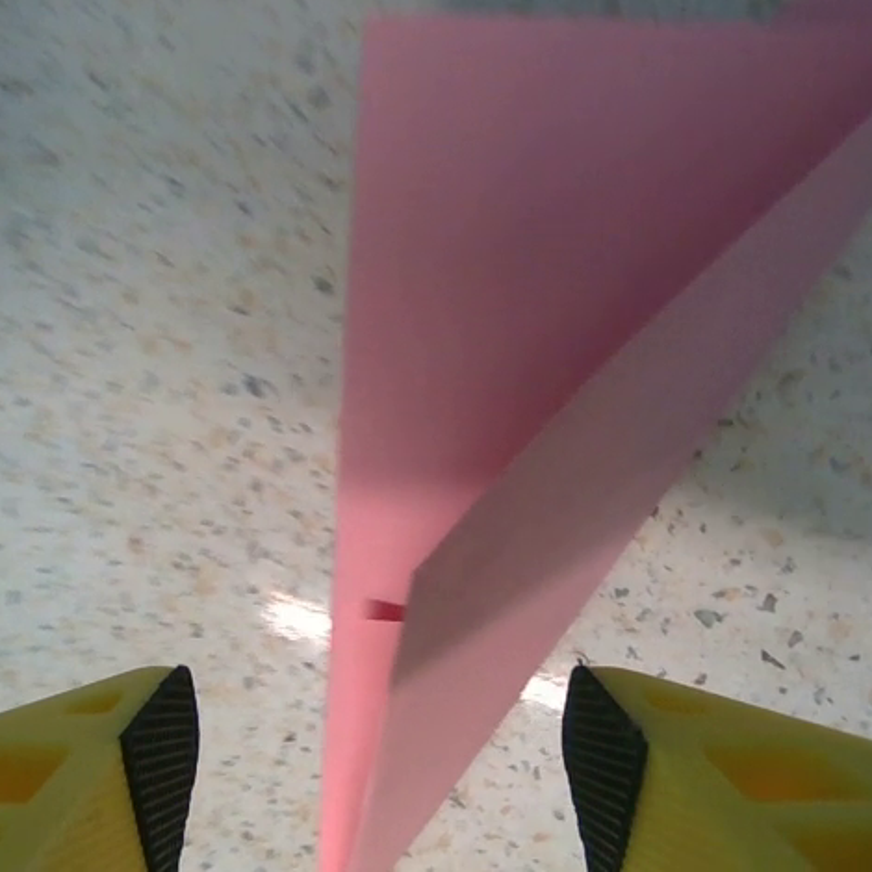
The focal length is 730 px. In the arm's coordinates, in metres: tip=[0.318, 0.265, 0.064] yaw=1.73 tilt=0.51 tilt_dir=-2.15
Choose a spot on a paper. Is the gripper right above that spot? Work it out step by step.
Paper: at (603, 208)
Spot straight below the gripper: (482, 580)
Error right in the picture ≈ 0.021 m
Error up in the picture ≈ 0.069 m
Picture right, in the arm's axes = (cos(yaw), sin(yaw)) = (cos(1.73), sin(1.73)) = (-0.159, 0.987)
Picture up, in the arm's axes = (-sin(yaw), cos(yaw)) = (-0.987, -0.159)
Move = error right · picture right + error up · picture up = 0.021 · (-0.159, 0.987) + 0.069 · (-0.987, -0.159) = (-0.071, 0.010) m
New position = tip + move = (0.318, 0.265) + (-0.071, 0.010) = (0.247, 0.275) m
Length of the move = √((-0.071)² + 0.010²) = 0.072 m
Lined up (within 0.02 m)? 0.072 ≥ 0.02, so no
